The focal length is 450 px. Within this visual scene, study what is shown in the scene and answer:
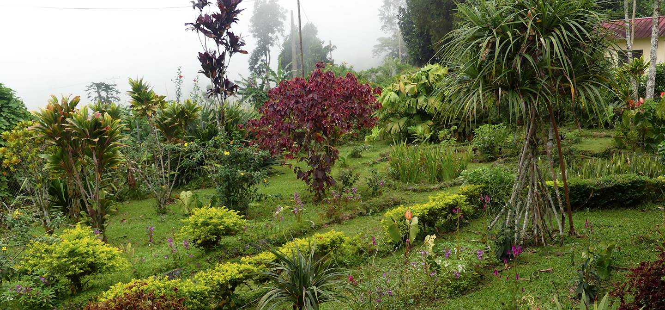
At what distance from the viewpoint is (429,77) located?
43.8 ft

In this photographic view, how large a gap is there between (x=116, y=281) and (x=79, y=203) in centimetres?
304

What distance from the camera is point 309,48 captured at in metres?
42.5

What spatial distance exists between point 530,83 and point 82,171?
6.70 m

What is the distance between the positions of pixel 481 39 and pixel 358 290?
2686 mm

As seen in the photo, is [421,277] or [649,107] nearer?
[421,277]

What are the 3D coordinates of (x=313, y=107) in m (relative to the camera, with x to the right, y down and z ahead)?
(-0.29, -0.72, 6.83)

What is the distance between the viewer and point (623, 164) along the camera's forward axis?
7.12m

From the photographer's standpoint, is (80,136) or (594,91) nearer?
(594,91)

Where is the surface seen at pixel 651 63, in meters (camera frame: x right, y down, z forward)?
(8.33, -2.38, 11.80)

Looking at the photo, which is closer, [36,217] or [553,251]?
[553,251]

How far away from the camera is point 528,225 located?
5156 millimetres

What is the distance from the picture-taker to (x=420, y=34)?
2191cm

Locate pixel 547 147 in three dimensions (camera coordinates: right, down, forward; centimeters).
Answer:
(225, -7, 472)

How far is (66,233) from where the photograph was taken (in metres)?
4.59

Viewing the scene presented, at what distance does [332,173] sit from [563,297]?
21.5ft

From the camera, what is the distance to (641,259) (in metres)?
4.28

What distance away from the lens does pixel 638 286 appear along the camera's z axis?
9.80ft

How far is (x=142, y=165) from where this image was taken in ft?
29.5

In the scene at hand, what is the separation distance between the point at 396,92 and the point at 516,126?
8774mm

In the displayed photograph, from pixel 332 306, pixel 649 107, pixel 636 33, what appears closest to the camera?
pixel 332 306

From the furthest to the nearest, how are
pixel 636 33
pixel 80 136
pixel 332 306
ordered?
1. pixel 636 33
2. pixel 80 136
3. pixel 332 306

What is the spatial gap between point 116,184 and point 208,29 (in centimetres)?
381
